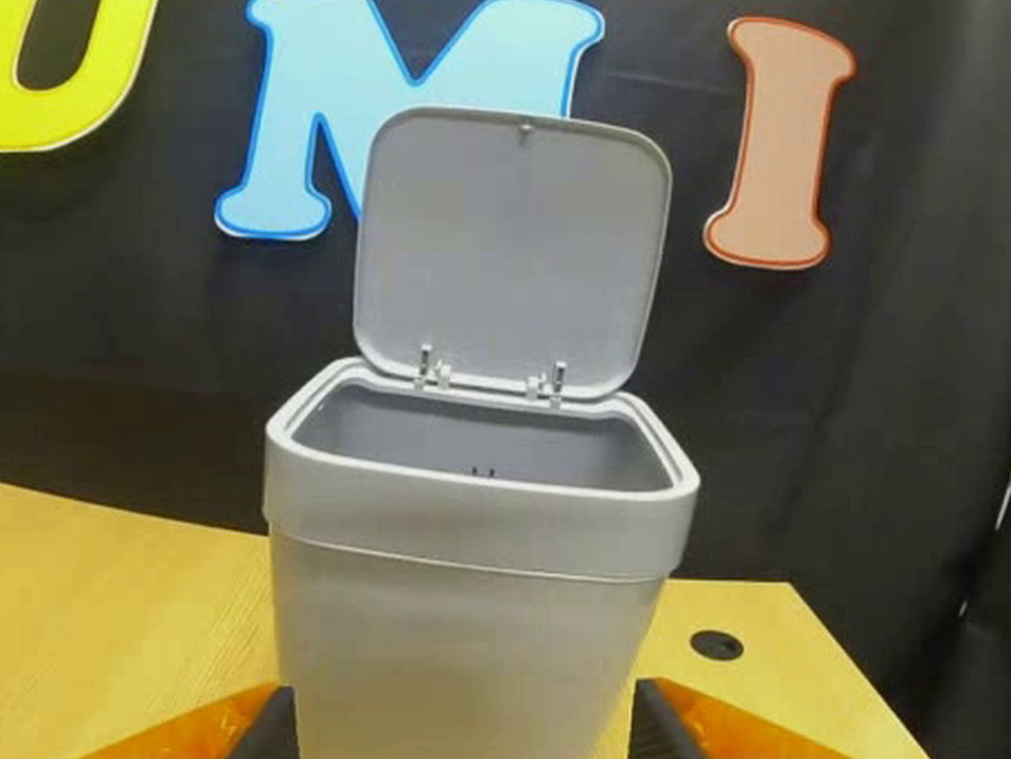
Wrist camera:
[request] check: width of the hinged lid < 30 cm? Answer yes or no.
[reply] yes
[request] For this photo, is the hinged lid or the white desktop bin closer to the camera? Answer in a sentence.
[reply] Pretty sure it's the white desktop bin.
